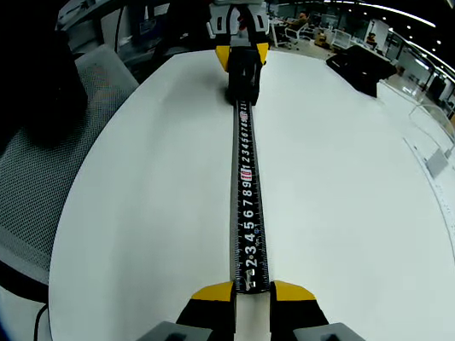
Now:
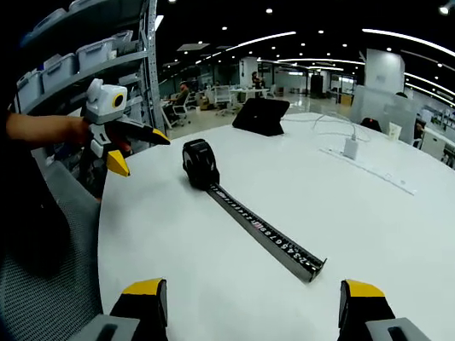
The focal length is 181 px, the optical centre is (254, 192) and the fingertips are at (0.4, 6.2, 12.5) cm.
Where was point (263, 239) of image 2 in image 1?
[234, 196]
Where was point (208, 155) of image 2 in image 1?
[248, 66]
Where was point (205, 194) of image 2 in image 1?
[230, 110]
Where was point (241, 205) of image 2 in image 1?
[253, 139]
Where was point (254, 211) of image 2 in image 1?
[259, 156]
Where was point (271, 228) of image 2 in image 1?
[257, 190]
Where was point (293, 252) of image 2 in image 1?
[250, 242]
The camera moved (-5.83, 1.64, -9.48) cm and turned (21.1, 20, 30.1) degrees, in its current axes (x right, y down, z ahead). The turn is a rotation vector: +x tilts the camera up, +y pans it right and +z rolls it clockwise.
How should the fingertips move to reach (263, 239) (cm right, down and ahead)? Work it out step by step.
In image 1: (234, 196)
Lens distortion: small
With the camera's turn undone = (234, 196) rotated by (-21.1, -20, -30.1) degrees = (187, 299)
Disparity in x = 187 − 263 = -76 px
Pixels from centre = 187 − 254 = -67 px
Depth = (focal length × move right − pixels from centre × move ahead) ÷ disparity = (181 × (-5.83) − (-67) × (-9.48)) ÷ (-76) = (-1055.23 − 635.16) ÷ (-76) = -1690.39 ÷ (-76) = 22.2 cm
Right of the camera ≈ 1.2 cm
Down from the camera ≈ 5.9 cm
From the fingertips = (right, down, depth) − fingertips = (1.2, 5.9, 22.2) − (0.4, 6.2, 12.5) = (0.8, -0.3, 9.7) cm
Between the fingers? no
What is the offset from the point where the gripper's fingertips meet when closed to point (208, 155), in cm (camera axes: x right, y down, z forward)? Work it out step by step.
In image 1: (248, 66)
Lens distortion: too large to triangulate
Depth by eye ≈ 31.8 cm
Right of the camera ≈ -8.3 cm
Down from the camera ≈ -6.8 cm
From the fingertips = (right, down, depth) − fingertips = (-8.3, -6.8, 31.8) − (0.4, 6.2, 12.5) = (-8.7, -13.0, 19.3) cm
Between the fingers? no
